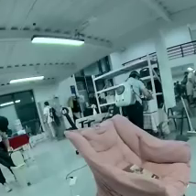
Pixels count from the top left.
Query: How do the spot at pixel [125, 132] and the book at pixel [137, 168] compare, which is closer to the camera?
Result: The book at pixel [137, 168]
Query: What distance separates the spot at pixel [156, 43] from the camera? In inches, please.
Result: About 136.7 inches
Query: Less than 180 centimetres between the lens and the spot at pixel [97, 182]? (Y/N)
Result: Y
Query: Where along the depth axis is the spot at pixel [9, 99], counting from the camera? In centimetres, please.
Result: About 527.8 centimetres
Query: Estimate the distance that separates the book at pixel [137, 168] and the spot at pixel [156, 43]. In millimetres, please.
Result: About 3454 millimetres
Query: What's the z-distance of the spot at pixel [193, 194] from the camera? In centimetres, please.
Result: About 89.5 centimetres
